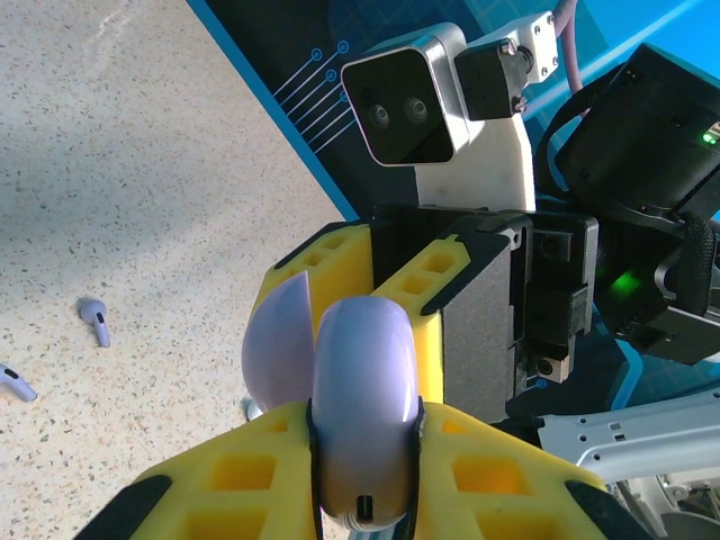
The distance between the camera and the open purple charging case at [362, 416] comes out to 7 centimetres.
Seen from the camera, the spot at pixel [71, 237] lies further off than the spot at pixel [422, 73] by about 17 centimetres.
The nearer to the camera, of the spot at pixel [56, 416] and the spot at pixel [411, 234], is the spot at pixel [411, 234].
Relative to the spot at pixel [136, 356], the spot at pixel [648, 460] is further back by 6 centimetres.
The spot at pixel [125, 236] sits 35 centimetres from the camera.
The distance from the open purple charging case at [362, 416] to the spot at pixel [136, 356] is 28 centimetres.
